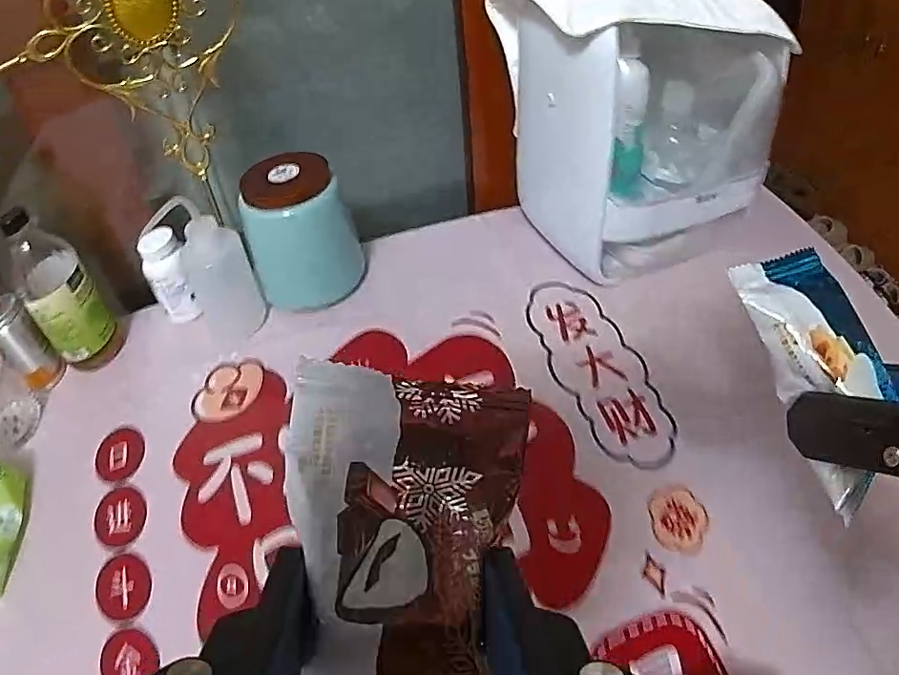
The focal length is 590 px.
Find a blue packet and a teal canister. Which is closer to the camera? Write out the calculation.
Blue packet: at (816, 341), depth: about 12.4 cm
Teal canister: at (306, 254), depth: about 52.3 cm
Compare the depths: 12.4 < 52.3
Closer to the camera: blue packet
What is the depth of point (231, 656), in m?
0.080
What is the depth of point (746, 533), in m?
0.384
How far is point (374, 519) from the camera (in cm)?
11.6
